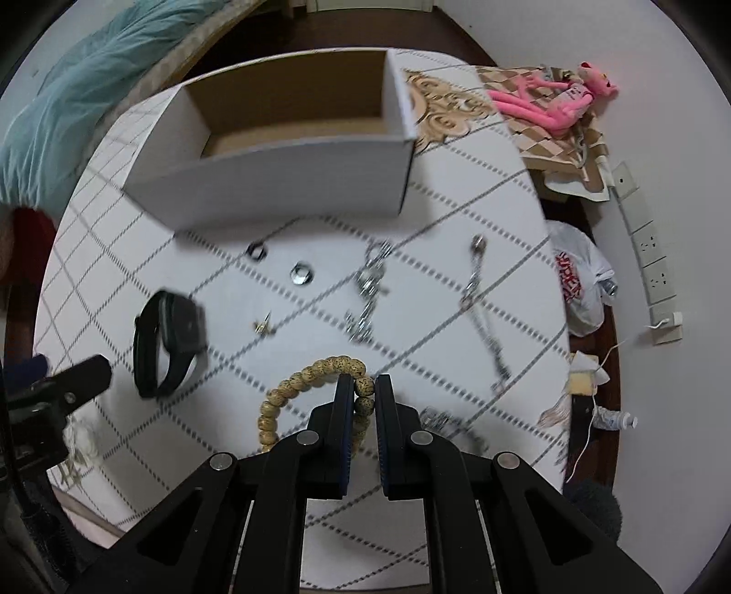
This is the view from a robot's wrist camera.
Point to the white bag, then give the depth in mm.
578,278, 477 mm
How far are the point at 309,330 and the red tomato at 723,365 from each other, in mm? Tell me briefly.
I'd need a view that shows the red tomato, and this one doesn't.
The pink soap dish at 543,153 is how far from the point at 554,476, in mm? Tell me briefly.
I'd need a view that shows the pink soap dish, and this one doesn't.
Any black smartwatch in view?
yep
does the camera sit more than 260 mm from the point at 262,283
nope
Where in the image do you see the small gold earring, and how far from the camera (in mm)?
264,326, 179 mm
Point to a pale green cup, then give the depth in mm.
The camera can't see the pale green cup from here.
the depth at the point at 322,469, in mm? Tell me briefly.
The point at 322,469 appears at a camera distance of 66 mm.
